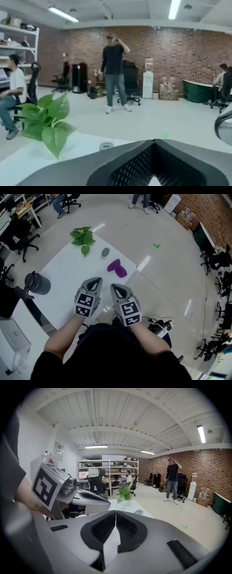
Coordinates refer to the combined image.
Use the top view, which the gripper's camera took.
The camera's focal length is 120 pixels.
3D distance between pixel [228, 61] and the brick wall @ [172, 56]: 2.16 m.
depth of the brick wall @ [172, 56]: 3.45 m.
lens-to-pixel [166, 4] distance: 2.52 m.
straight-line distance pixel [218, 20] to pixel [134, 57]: 3.19 m.
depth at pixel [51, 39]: 4.68 m.
